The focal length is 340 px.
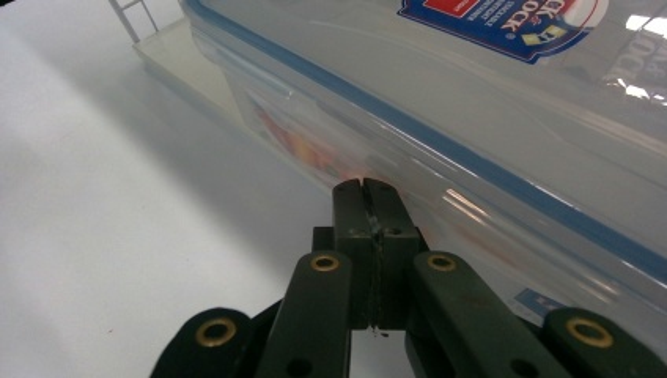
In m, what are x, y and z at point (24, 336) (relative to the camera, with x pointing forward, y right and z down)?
(0.145, -0.131, 0.063)

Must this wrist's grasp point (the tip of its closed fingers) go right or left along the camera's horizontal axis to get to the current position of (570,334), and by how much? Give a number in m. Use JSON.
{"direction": "right", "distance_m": 0.030}

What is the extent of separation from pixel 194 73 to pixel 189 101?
0.018 m

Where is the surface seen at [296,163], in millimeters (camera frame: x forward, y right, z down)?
(176, -19, -13)

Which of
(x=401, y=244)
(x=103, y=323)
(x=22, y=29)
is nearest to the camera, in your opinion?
(x=401, y=244)

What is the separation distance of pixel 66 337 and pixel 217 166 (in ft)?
0.330

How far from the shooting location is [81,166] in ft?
0.638

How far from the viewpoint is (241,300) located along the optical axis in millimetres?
147

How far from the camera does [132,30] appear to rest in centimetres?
25.8

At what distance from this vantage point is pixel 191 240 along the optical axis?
0.540ft

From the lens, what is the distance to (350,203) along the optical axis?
0.310ft

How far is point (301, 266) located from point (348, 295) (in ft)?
0.042

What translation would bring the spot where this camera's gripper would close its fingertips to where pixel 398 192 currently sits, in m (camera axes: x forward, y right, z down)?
(-0.006, 0.012, -0.005)

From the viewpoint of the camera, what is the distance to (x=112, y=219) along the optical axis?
0.174 m

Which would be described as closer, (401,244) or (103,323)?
(401,244)

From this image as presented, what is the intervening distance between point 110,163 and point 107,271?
6.8 centimetres

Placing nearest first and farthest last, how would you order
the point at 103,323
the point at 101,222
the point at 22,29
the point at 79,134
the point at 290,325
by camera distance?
the point at 290,325, the point at 103,323, the point at 101,222, the point at 79,134, the point at 22,29

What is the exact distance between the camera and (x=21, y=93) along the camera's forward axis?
23.3 centimetres

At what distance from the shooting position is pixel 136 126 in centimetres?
20.9

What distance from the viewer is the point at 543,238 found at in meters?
0.074

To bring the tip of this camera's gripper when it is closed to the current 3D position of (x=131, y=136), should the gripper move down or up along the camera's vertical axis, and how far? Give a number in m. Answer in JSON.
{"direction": "up", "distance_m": 0.038}

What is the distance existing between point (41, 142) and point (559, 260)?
26.6 centimetres

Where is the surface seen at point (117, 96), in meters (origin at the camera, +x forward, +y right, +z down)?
(0.226, -0.143, -0.061)

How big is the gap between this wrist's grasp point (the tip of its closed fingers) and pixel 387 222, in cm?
3.0

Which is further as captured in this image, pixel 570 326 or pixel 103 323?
pixel 103 323

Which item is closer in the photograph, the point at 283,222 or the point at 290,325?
the point at 290,325
